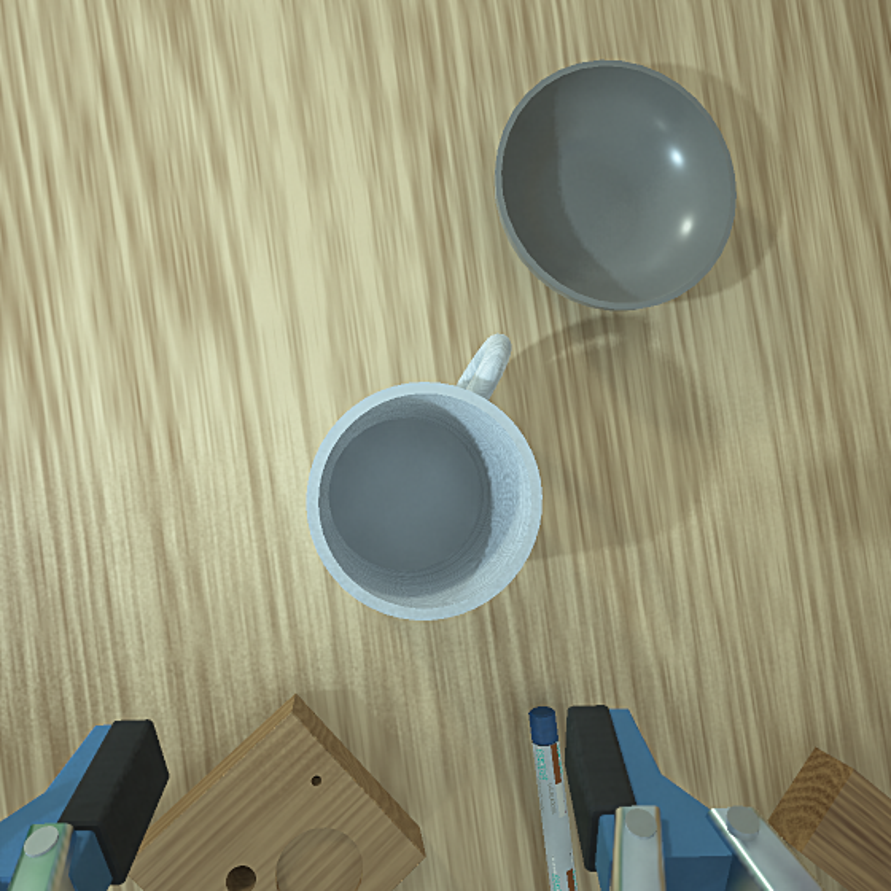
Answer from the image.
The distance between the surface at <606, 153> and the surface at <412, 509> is 21.3 cm.
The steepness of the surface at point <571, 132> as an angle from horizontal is 33°.
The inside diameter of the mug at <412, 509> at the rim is 7.8 cm.
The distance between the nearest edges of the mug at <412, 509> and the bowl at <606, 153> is 4.1 cm.
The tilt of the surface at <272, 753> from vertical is 90°.
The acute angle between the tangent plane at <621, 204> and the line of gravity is 90°.
